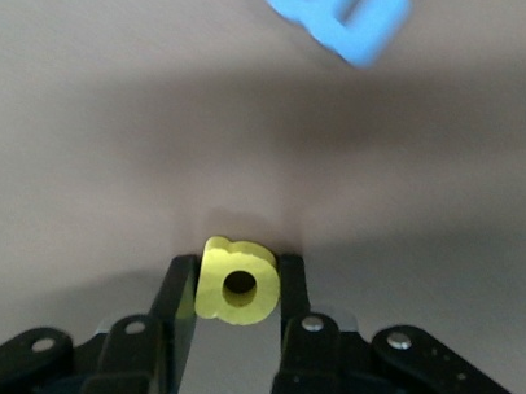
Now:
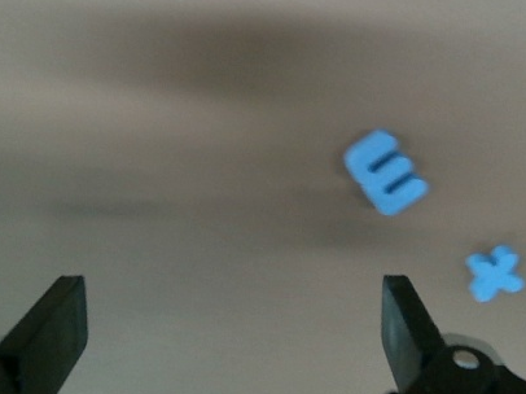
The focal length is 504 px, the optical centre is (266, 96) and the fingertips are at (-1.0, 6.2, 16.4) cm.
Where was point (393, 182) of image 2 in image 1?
[343, 0]
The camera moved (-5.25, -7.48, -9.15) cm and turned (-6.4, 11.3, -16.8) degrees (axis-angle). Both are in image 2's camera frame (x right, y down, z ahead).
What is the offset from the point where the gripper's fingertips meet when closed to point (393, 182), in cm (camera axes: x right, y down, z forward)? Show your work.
Same point in image 1: (343, 0)
Lens distortion: small
With the camera's turn undone = (343, 0) rotated by (6.4, -11.3, 16.8) degrees = (278, -45)
Parallax in y = -45 - 182 = -227 px
Pixels from centre = -45 - 96 = -141 px
Depth = (focal length * move down - pixels from centre * move ahead) / parallax = (504 * (-7.48) - (-141) * (-9.15)) / (-227) = (-3769.92 - 1290.15) / (-227) = -5060.07 / (-227) = 22.3 cm
Right of the camera = (x - centre x) * depth / focal length = (393 - 266) * 22.3 / 504 = 5.6 cm
Down from the camera = (y - centre y) * depth / focal length = (182 - 96) * 22.3 / 504 = 3.8 cm
Offset = (right, down, depth) - fingertips = (5.6, 3.8, 22.3) - (-1.0, 6.2, 16.4) = (6.6, -2.4, 5.9) cm
Between the fingers? no
